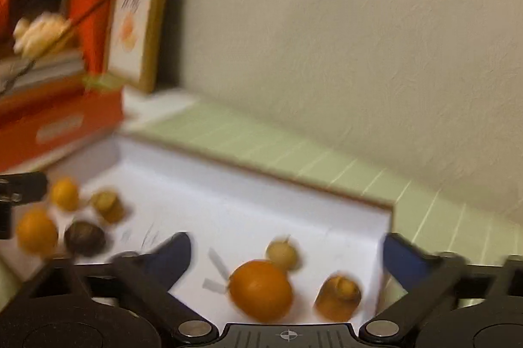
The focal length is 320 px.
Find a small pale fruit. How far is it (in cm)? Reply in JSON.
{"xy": [283, 254], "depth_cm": 23.6}
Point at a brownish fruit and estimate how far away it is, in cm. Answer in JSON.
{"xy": [338, 296], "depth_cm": 19.7}
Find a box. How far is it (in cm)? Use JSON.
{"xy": [246, 189], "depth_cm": 30.9}
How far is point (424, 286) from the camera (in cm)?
7.4
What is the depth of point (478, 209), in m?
0.337
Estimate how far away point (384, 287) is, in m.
0.189
